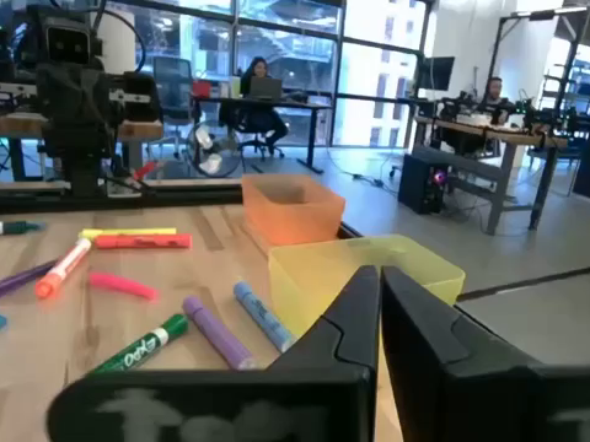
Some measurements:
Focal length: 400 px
Relative to where the gripper currently aims, the purple marker at column 225, row 343 lies 12 cm to the left and 17 cm down.
The left/right displacement of the green-and-white marker at column 144, row 348 relative to the tool tip is 18 cm to the left.
The pink marker at column 100, row 280 sits 44 cm from the gripper's fingertips.
To be aimed dead at the green-and-white marker at column 144, row 348, I should move in my camera view down.
The lateral move that lines the hand up with the orange marker at column 48, row 284 is 32 cm to the left.
